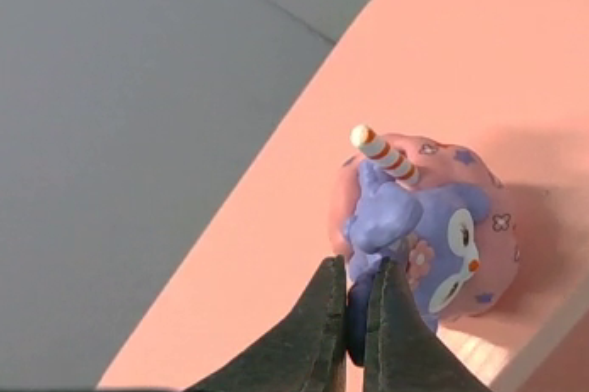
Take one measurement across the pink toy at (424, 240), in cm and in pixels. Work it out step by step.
Physical size ~ 5.4 cm
Edge pixels: (405, 136), (440, 319)
Apparent size = sqrt((440 - 405)**2 + (319 - 136)**2) = 186 px
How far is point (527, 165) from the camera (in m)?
0.22
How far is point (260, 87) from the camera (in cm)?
80.6
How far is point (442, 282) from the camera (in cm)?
17.7
